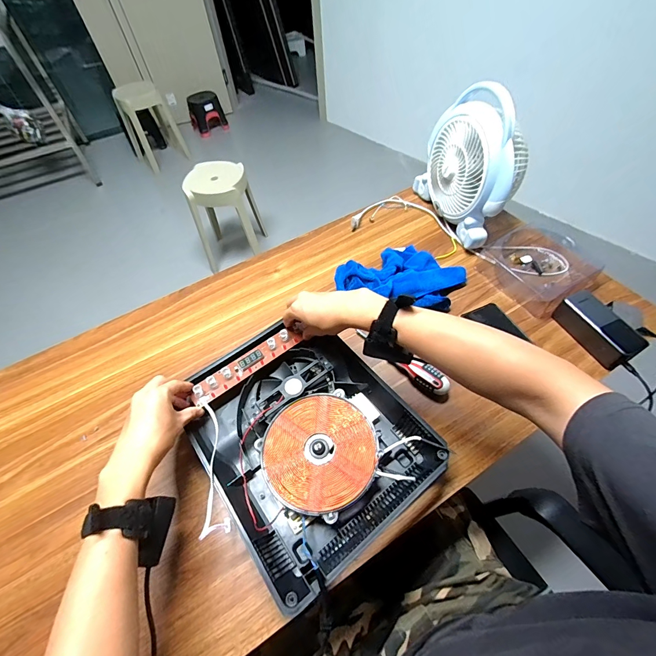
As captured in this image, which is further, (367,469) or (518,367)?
(367,469)

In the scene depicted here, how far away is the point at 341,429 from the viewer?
1.573ft

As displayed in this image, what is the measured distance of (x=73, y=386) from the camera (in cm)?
60.5

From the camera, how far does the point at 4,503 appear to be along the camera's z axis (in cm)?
49.4

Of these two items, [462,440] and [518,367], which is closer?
[518,367]

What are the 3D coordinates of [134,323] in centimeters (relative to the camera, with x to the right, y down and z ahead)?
(-38.2, -1.0, 67.6)

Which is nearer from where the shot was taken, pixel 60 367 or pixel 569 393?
pixel 569 393

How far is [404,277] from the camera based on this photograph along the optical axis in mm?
621

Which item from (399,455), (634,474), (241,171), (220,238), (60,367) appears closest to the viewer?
(634,474)

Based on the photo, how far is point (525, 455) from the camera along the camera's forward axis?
692 mm

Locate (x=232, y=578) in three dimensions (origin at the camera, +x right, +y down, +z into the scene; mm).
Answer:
(-121, 317, 432)

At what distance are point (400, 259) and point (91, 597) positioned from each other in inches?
25.18

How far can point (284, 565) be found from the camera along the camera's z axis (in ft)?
1.385

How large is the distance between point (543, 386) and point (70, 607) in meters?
0.464

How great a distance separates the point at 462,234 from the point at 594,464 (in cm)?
56.0

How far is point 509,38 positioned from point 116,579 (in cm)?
175.6

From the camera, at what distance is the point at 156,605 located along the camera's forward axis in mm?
418

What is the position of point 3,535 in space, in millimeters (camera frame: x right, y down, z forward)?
(-452, 288, 476)

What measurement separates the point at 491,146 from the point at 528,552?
81.3 centimetres

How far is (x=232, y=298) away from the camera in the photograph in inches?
27.64

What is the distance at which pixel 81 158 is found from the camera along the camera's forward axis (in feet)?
7.386

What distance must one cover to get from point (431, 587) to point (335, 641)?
0.548 feet

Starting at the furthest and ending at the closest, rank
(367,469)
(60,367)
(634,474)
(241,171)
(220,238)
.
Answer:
(220,238) > (241,171) > (60,367) > (367,469) > (634,474)
